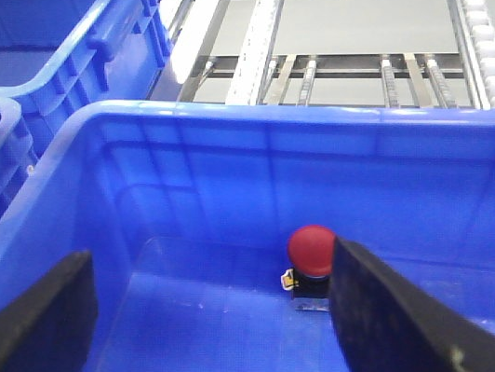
**Question:** Compute the lateral displacement of the red button @ 313,254 from the center of the fingertips. In mm, please. Digits only. Use signs: + is right.
**Answer:** 72

**Question:** What's the along-axis gap between the gripper tips and the red button @ 313,254? In mm, please. Digits only.
**Answer:** 167

